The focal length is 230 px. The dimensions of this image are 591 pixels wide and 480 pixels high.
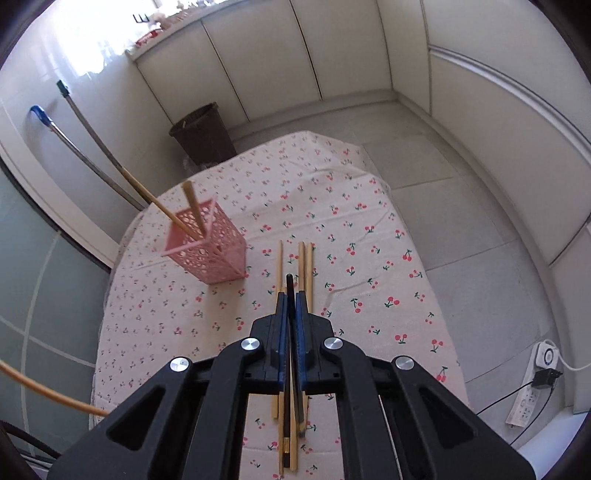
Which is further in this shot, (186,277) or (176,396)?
(186,277)

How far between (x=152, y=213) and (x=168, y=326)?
0.353 m

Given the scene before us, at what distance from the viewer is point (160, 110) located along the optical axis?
0.905m

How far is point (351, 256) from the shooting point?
291 millimetres

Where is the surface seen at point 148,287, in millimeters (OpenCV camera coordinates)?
(-277, 84, 374)

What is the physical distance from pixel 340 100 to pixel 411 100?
0.381 meters

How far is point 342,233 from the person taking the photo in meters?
0.314

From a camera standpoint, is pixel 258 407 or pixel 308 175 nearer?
pixel 258 407

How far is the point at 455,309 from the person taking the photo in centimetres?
41.4

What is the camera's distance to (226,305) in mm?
304

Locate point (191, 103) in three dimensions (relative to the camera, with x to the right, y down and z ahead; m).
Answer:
(-0.523, -0.733, 0.941)

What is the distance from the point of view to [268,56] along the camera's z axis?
2.609 ft

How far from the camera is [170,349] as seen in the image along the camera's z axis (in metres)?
0.285

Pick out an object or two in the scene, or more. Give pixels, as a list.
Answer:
- black chopstick (291, 286)

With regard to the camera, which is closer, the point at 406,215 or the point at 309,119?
the point at 406,215

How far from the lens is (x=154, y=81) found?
779 millimetres

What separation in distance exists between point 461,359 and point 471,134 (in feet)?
2.188

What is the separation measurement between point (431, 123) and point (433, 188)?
1.385 feet
